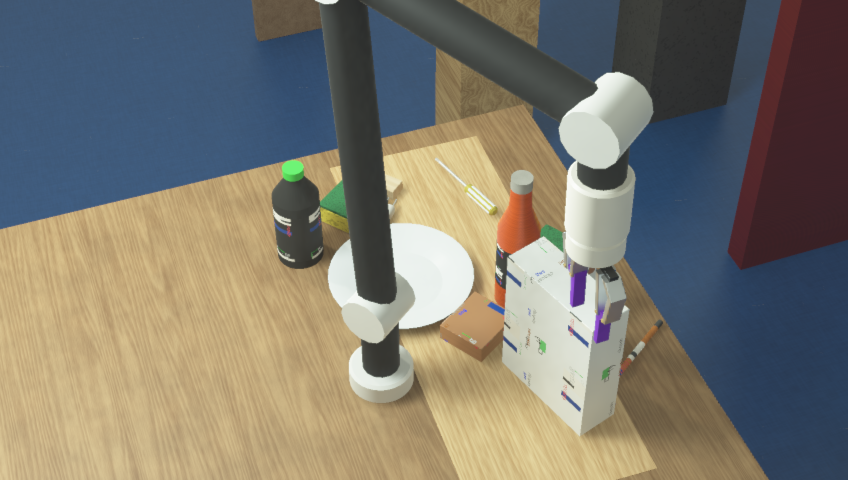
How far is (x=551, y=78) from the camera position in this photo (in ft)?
4.441

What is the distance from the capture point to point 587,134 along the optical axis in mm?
1339

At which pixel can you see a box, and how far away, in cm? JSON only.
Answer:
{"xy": [559, 339], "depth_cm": 174.8}

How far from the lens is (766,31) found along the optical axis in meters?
3.964

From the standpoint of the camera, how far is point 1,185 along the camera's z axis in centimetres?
351.6

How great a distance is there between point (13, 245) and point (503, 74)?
1007 mm

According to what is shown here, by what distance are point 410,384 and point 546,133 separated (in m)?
1.877

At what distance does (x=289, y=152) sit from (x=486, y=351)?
5.876 ft

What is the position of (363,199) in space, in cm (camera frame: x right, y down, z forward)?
(-7.1, -4.8, 162.7)

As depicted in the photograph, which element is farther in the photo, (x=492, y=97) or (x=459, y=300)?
(x=492, y=97)

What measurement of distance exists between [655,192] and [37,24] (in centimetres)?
185.1

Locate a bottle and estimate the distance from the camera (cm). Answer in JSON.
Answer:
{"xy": [297, 218], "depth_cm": 196.6}

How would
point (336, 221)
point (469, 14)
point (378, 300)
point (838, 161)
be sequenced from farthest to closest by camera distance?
point (838, 161) → point (336, 221) → point (378, 300) → point (469, 14)

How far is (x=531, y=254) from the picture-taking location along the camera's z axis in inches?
69.46

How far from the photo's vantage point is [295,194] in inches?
76.78

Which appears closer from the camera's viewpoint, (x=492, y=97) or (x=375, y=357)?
(x=375, y=357)

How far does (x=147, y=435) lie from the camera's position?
182.4 centimetres

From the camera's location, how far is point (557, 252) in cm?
176.7

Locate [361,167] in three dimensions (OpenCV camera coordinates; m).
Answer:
(-0.072, -0.084, 1.594)
